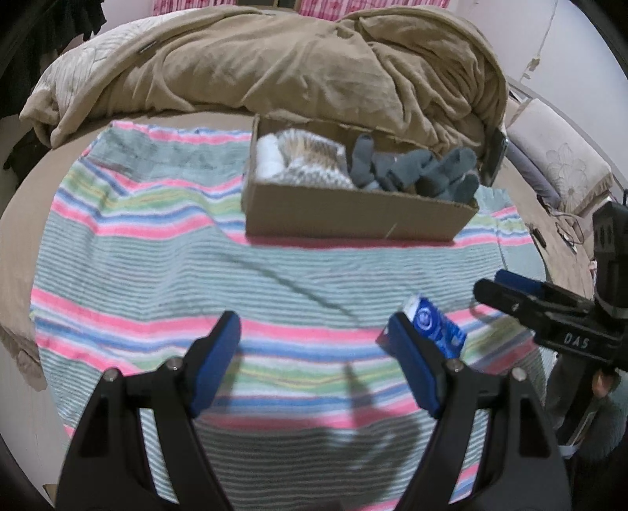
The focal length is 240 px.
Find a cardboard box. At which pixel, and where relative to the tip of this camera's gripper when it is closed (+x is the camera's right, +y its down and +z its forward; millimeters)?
(353,212), offset (37, -71, 77)

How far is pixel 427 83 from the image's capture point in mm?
396

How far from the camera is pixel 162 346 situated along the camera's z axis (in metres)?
0.15

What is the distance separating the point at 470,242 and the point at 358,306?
0.673ft

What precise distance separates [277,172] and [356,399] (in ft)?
0.61

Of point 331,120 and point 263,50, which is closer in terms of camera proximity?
point 263,50

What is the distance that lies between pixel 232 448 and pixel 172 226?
200mm

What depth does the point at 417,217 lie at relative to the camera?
225mm

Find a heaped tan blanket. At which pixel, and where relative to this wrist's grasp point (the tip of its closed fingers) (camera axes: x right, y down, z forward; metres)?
[275,67], offset (-0.068, -0.377, 0.211)

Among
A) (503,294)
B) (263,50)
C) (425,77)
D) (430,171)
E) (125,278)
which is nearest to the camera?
(503,294)

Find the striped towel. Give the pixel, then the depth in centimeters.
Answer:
[157, 267], 18.7 centimeters

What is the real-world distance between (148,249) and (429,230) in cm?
29.5

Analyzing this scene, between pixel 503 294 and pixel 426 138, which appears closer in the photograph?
pixel 503 294

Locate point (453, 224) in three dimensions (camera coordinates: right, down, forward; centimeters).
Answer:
(16.4, -3.5, 24.5)

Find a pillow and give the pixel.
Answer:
(557, 165)

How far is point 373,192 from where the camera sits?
18.9 centimetres

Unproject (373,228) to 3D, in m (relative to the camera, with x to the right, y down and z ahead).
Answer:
(0.061, -0.025, 0.232)

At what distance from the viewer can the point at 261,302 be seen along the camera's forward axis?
178 millimetres

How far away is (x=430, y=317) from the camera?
0.19 meters

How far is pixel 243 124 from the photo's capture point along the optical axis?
0.38 metres

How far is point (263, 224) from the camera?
0.21 m
